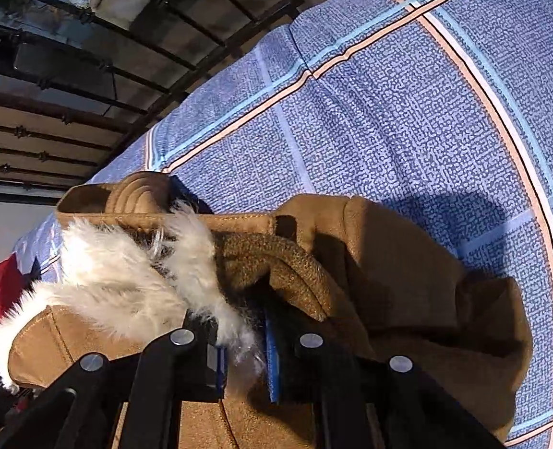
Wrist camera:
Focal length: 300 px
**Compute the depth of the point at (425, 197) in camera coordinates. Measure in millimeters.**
about 172 mm

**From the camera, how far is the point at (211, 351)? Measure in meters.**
about 0.081 m

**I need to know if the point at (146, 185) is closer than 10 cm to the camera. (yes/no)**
no

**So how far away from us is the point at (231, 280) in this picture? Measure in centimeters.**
about 10.9 cm

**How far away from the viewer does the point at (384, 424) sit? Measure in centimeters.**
about 6.0 cm

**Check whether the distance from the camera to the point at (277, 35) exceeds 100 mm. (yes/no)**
yes

